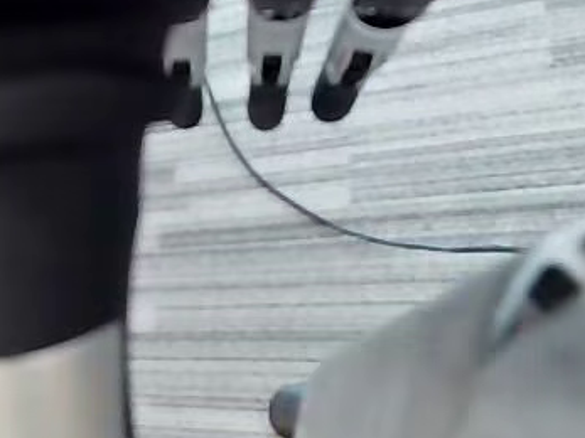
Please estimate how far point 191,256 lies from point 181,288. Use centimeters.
About 4.9 centimeters.
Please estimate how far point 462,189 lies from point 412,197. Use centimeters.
About 5.7 centimeters.
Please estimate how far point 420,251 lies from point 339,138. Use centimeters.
About 18.7 centimeters.
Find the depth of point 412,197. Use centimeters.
Approximately 68.9 centimeters.
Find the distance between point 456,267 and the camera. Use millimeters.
I'd say 654 millimeters.
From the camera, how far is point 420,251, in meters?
The depth is 0.666 meters.
